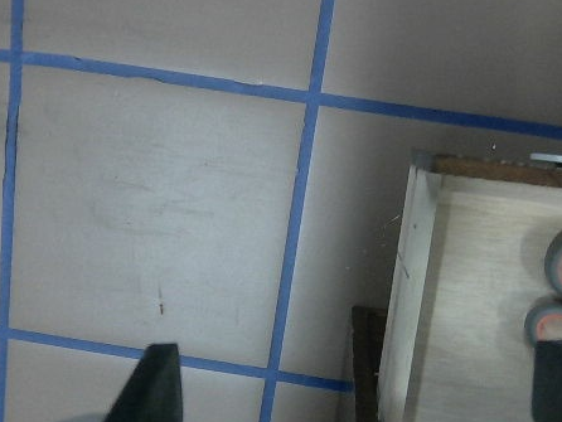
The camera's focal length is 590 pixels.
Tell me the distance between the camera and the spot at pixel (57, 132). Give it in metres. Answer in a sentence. The spot at pixel (57, 132) sits 0.49 meters from the camera.
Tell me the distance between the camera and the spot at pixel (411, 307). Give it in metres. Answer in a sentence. The spot at pixel (411, 307) sits 0.31 meters from the camera.
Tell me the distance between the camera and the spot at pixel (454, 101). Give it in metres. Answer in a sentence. The spot at pixel (454, 101) sits 0.45 meters from the camera.
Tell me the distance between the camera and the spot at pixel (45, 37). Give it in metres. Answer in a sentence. The spot at pixel (45, 37) sits 0.47 meters from the camera.
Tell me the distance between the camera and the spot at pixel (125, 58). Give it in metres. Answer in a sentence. The spot at pixel (125, 58) sits 0.47 meters from the camera.
